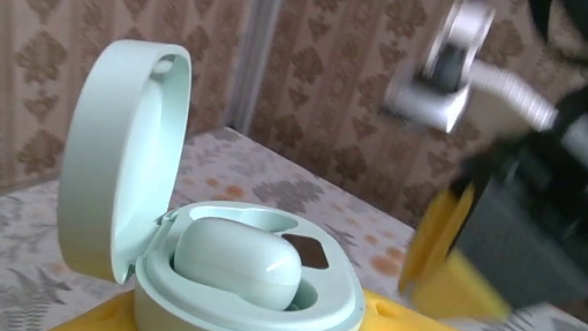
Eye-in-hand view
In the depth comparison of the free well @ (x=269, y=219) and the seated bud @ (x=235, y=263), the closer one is the seated bud.
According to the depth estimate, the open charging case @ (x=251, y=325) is 6.0 centimeters from the camera.
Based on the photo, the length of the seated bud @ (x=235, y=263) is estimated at 2.0 centimeters.
